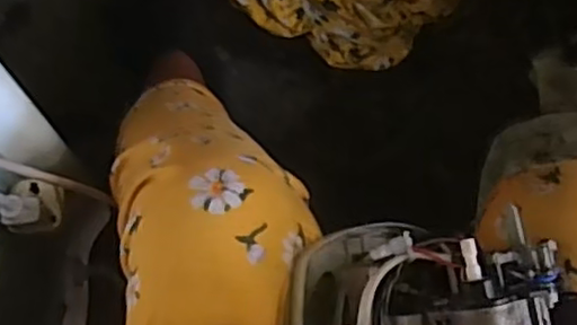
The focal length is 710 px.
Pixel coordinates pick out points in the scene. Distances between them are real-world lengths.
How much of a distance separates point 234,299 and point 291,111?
0.51 meters

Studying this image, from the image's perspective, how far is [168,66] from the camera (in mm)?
732

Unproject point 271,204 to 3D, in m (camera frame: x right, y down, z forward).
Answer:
(-0.009, 0.022, 0.387)

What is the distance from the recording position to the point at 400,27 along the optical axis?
0.84 metres

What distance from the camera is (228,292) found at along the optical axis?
0.37m

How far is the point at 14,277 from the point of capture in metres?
0.54

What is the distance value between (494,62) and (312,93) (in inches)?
8.76

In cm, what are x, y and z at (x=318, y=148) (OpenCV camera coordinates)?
(3.6, -1.8, 84.3)

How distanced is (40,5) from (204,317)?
66.4cm

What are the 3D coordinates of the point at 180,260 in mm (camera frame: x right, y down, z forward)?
(-55, 49, 379)

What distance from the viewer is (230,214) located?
374 mm

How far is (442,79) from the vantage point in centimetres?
83.9

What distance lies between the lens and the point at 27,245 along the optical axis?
0.56m

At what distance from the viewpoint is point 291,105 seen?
85.8cm

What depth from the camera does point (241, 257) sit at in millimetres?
370
